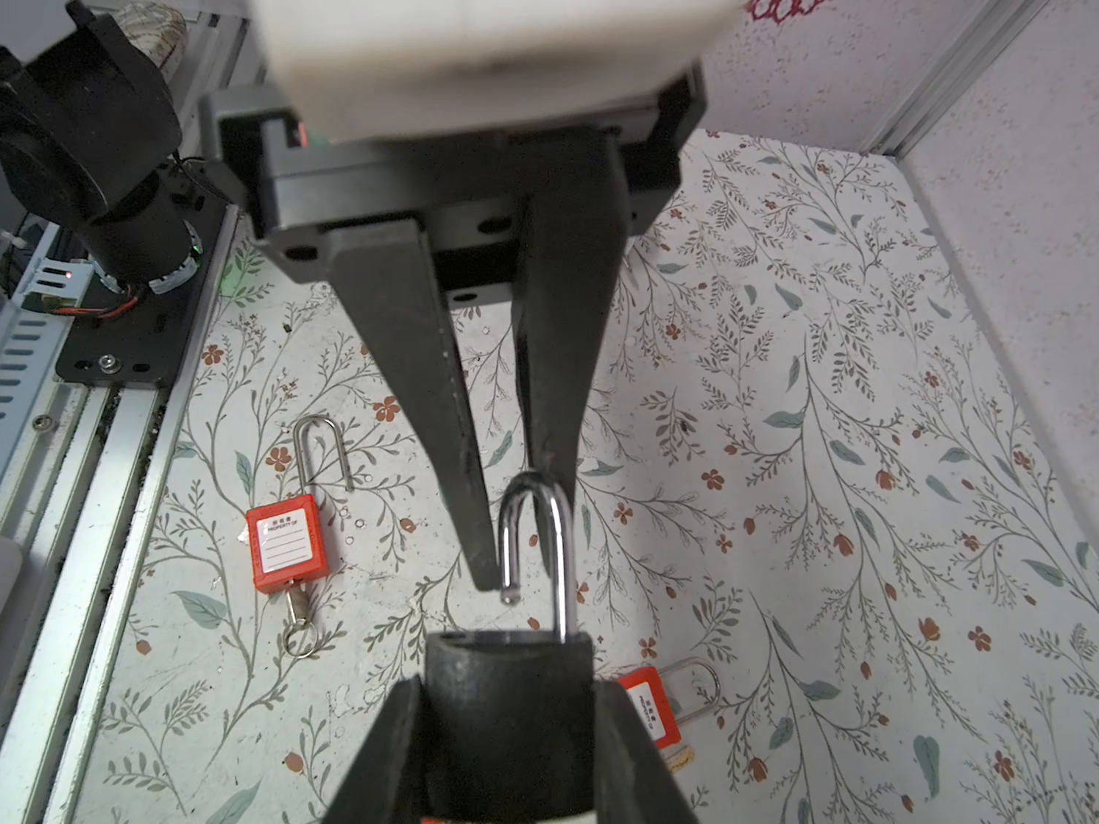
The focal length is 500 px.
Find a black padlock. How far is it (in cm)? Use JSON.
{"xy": [509, 727], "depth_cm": 8.6}
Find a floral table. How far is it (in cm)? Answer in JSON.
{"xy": [376, 641], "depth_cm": 29.6}
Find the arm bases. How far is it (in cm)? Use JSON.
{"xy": [115, 229], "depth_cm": 31.1}
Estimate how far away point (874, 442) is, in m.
0.413
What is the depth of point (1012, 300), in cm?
50.9
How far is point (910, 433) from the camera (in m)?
0.423
